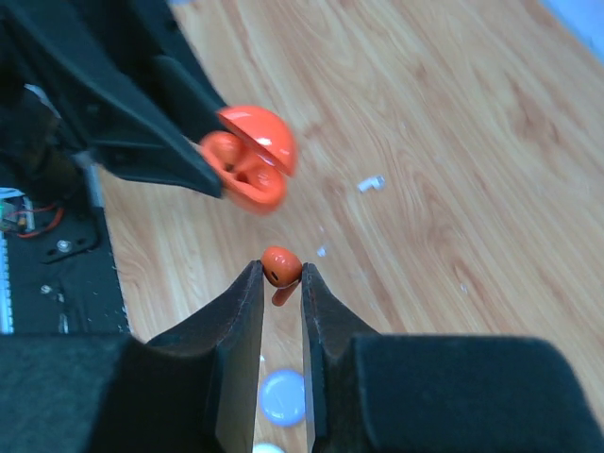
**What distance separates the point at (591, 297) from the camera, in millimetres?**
Looking through the camera, the point at (591, 297) is about 391 mm away.

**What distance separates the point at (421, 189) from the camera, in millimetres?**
Looking through the camera, the point at (421, 189) is about 448 mm away.

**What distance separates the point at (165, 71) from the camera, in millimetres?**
Looking through the camera, the point at (165, 71) is about 190 mm away.

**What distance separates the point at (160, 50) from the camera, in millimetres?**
Looking through the camera, the point at (160, 50) is about 183 mm away.

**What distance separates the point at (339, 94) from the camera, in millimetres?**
Looking through the camera, the point at (339, 94) is about 509 mm away.

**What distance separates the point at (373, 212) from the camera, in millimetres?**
Looking through the camera, the point at (373, 212) is about 438 mm away.

